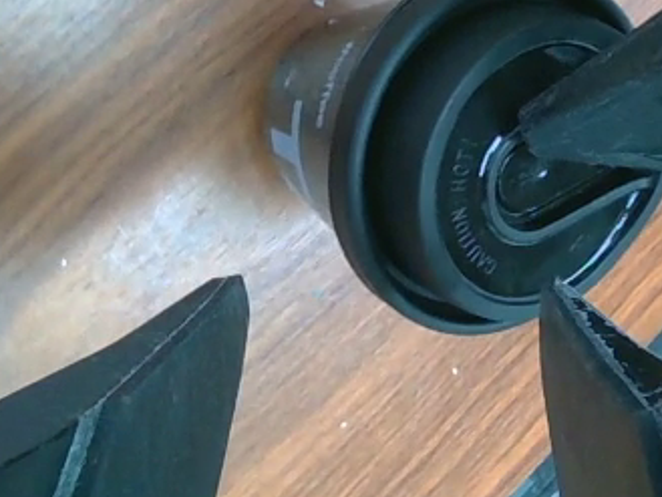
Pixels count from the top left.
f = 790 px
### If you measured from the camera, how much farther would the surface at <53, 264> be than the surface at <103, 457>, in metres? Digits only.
0.157

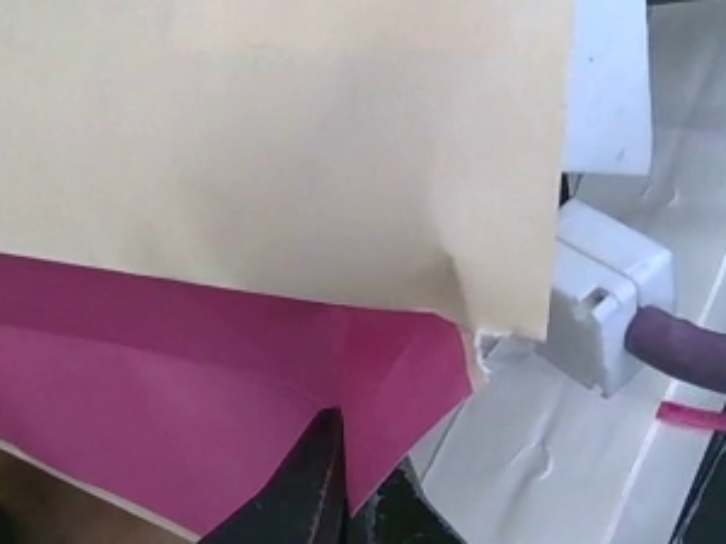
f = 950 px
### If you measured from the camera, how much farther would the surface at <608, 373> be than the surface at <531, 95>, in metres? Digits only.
0.026

